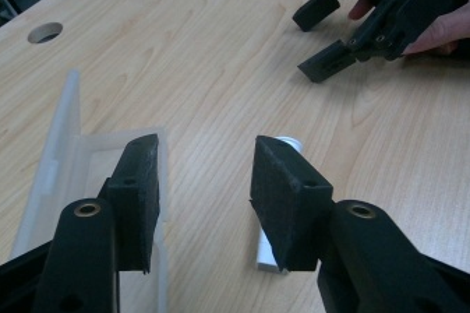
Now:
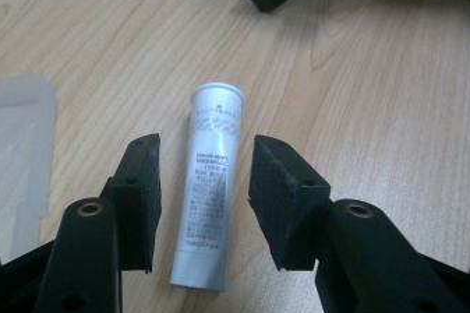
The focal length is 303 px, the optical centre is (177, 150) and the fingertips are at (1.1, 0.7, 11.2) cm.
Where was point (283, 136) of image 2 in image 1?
[330, 175]
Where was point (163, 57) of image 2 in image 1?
[240, 115]
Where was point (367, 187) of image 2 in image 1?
[394, 213]
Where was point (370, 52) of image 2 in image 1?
[399, 113]
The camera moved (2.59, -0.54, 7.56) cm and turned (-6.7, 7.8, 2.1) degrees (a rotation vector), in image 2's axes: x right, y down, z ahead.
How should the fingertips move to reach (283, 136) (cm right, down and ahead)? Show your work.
In image 1: (330, 175)
Lens distortion: small
Without the rotation = (330, 175) rotated by (6.7, -7.8, -2.1) degrees = (281, 134)
Disparity in x = 281 − 283 = -2 px, too small to triangulate
Estimated depth ≈ 15.4 cm
Right of the camera = (x − centre x) × depth / focal length = (283 − 177) × 15.4 / 303 = 5.4 cm
Down from the camera = (y − centre y) × depth / focal length = (136 − 150) × 15.4 / 303 = -0.7 cm
Offset = (right, down, depth) − fingertips = (5.4, -0.7, 15.4) − (1.1, 0.7, 11.2) = (4.3, -1.4, 4.2) cm
Would the fingertips close on that exact spot? no
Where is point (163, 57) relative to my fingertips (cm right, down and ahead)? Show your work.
In image 1: (240, 115)
Lens distortion: small
Without the rotation = (240, 115) rotated by (6.7, -7.8, -2.1) degrees = (197, 78)
Disparity in x = 197 − 163 = 34 px
Pixels from centre = 197 − 177 = 20 px
Depth = (focal length × move right − pixels from centre × move ahead) / disparity = (303 × 2.59 − 20 × 7.56) / 34 = (784.77 − 151.2) / 34 = 633.57 / 34 = 18.6 cm
Right of the camera = (x − centre x) × depth / focal length = (163 − 177) × 18.6 / 303 = -0.9 cm
Down from the camera = (y − centre y) × depth / focal length = (57 − 150) × 18.6 / 303 = -5.7 cm
Offset = (right, down, depth) − fingertips = (-0.9, -5.7, 18.6) − (1.1, 0.7, 11.2) = (-2.0, -6.4, 7.4) cm
Would the fingertips close on that exact spot? no
